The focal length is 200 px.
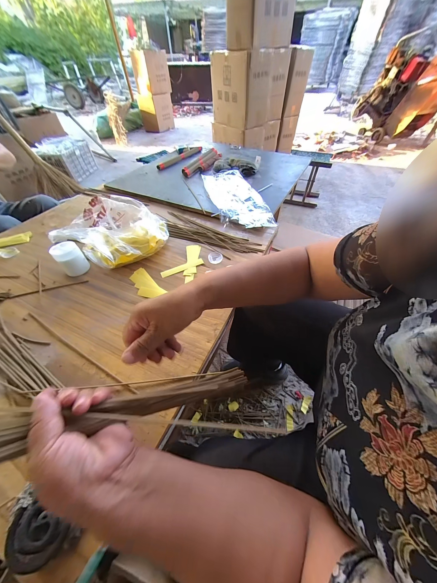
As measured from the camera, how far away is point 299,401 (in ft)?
2.233

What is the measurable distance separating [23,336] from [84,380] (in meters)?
0.175

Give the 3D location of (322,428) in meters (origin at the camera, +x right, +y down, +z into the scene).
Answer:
(0.115, 0.149, 0.216)

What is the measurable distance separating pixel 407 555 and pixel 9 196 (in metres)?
2.538

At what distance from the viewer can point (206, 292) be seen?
24.3 cm

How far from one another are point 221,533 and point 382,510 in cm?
12.6

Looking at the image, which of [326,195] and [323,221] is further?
[326,195]

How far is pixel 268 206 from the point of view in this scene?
623mm

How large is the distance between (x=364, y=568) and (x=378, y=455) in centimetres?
7.6

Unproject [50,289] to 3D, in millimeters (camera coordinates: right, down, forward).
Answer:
(-392, -8, 464)

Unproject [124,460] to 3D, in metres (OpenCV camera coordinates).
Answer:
(-0.084, 0.150, 0.179)

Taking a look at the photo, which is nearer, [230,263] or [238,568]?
[238,568]

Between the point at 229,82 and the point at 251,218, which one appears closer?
the point at 251,218

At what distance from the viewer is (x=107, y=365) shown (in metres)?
0.349

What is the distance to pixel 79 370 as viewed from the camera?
1.130 feet

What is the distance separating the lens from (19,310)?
427mm

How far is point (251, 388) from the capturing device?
71.1 centimetres

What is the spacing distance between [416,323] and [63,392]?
0.318 m

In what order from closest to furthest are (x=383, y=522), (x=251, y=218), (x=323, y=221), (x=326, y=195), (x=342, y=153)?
1. (x=383, y=522)
2. (x=251, y=218)
3. (x=323, y=221)
4. (x=326, y=195)
5. (x=342, y=153)

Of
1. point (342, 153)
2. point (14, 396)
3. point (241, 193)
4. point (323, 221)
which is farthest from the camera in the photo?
point (342, 153)

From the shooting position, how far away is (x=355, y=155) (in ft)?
6.860

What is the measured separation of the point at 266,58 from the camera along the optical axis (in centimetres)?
133.5
